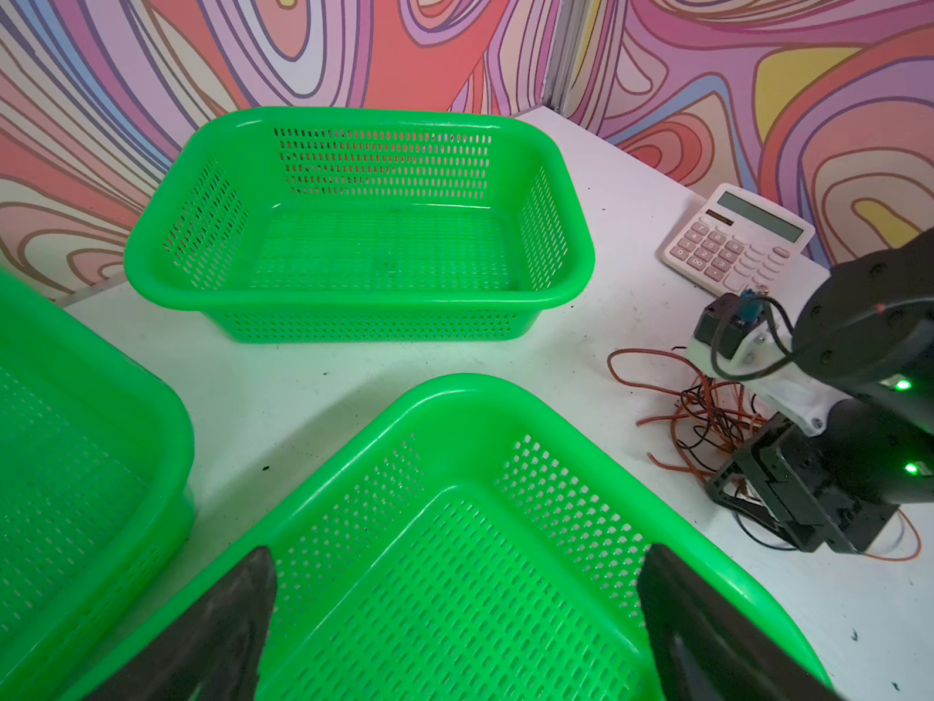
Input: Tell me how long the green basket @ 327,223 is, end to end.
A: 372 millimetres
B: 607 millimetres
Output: A
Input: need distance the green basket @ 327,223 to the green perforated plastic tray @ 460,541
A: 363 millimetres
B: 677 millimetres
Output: A
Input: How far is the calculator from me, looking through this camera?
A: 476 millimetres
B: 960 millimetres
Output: A
